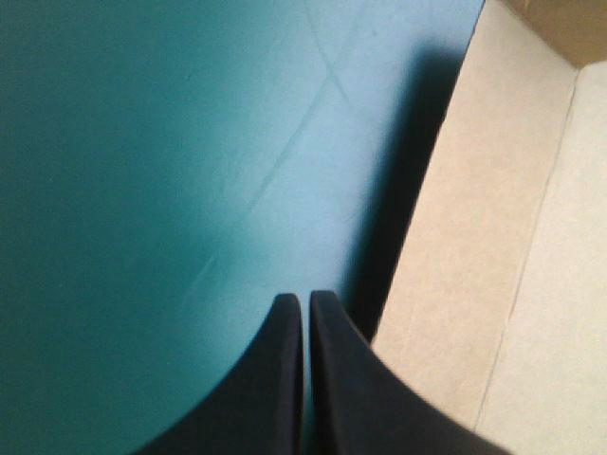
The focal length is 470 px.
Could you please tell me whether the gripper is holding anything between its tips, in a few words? No, nothing held
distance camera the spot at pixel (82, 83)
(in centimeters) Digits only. 22.3
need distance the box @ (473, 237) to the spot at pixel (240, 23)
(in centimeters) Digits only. 17.7
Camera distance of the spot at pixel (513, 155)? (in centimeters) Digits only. 28.0
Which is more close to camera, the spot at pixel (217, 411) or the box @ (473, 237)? spot at pixel (217, 411)
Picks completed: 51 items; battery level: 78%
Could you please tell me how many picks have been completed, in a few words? 51 items
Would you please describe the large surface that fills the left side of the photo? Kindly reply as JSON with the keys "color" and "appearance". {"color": "teal", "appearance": "flat and smooth, with a few faint streaks"}
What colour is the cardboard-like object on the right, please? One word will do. Tan
